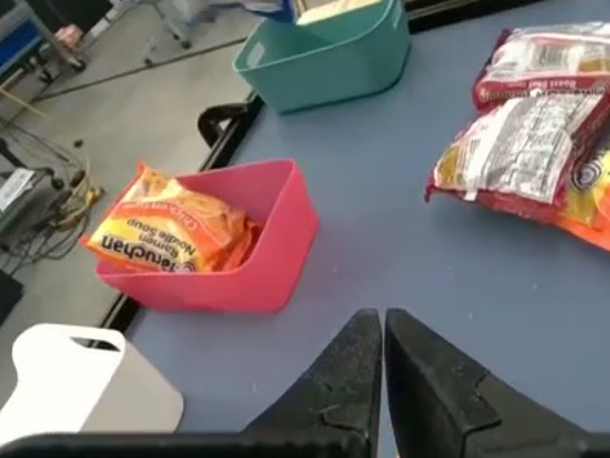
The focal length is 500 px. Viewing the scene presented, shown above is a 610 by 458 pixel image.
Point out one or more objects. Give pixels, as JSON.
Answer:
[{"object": "pink bin", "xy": [243, 249]}]

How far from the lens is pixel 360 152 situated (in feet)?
1.676

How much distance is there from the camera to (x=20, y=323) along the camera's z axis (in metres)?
2.268

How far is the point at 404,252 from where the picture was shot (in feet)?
1.287

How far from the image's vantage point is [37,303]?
2.313m

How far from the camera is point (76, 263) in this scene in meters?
2.404

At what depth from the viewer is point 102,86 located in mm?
4105

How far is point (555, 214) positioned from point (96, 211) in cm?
268.2

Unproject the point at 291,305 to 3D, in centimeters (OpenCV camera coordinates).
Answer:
(-1.1, 6.3, 41.4)

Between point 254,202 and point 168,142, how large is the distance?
2502 millimetres

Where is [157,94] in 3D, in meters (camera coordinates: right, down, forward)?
(-0.985, -0.903, 3.434)

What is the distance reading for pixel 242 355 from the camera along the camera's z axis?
1.318 ft

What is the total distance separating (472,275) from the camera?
347 millimetres

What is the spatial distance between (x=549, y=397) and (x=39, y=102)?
206.25 inches

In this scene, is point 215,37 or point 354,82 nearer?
point 354,82

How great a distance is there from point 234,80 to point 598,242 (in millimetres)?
2898

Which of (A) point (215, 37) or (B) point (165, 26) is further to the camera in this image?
(B) point (165, 26)

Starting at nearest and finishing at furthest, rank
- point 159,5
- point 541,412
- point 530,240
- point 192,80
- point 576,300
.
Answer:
point 541,412 < point 576,300 < point 530,240 < point 192,80 < point 159,5
